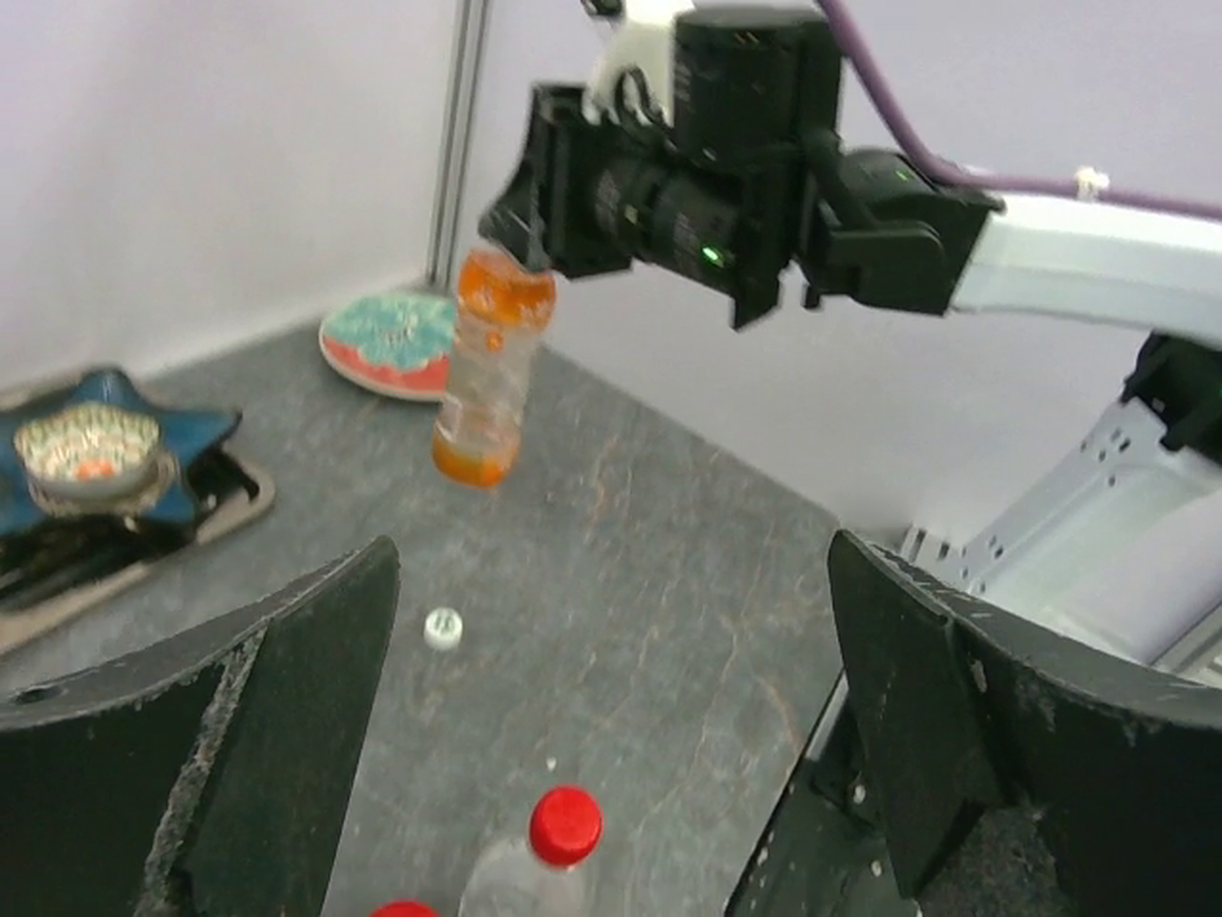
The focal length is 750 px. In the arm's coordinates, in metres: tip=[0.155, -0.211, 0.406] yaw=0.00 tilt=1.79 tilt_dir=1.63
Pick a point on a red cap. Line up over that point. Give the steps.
Red cap: pixel (566, 822)
Spot straight below the gripper: below the picture
Offset right in the picture ≈ 0.032 m
Offset up in the picture ≈ 0.059 m
Picture right, in the arm's axes = (cos(yaw), sin(yaw)) = (cos(0.00), sin(0.00)) = (1.000, 0.000)
Picture up, in the arm's axes = (-sin(yaw), cos(yaw)) = (0.000, 1.000)
Move = offset right × picture right + offset up × picture up = 0.032 × (1.000, 0.000) + 0.059 × (0.000, 1.000) = (0.032, 0.059) m
New position = tip + move = (0.155, -0.211) + (0.032, 0.059) = (0.187, -0.152) m
Length of the move = √(0.032² + 0.059²) = 0.067 m
Lined up already (within 0.02 m)? 0.067 ≥ 0.02, so no
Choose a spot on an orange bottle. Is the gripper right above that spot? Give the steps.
Orange bottle: pixel (506, 304)
Spot straight below the gripper: below the picture
Offset right in the picture ≈ -0.044 m
Offset up in the picture ≈ 0.338 m
Picture right, in the arm's axes = (cos(yaw), sin(yaw)) = (cos(0.00), sin(0.00)) = (1.000, 0.000)
Picture up, in the arm's axes = (-sin(yaw), cos(yaw)) = (0.000, 1.000)
Move = offset right × picture right + offset up × picture up = -0.044 × (1.000, 0.000) + 0.338 × (0.000, 1.000) = (-0.044, 0.338) m
New position = tip + move = (0.155, -0.211) + (-0.044, 0.338) = (0.111, 0.127) m
Length of the move = √((-0.044)² + 0.338²) = 0.341 m
Lined up (within 0.02 m)? 0.341 ≥ 0.02, so no
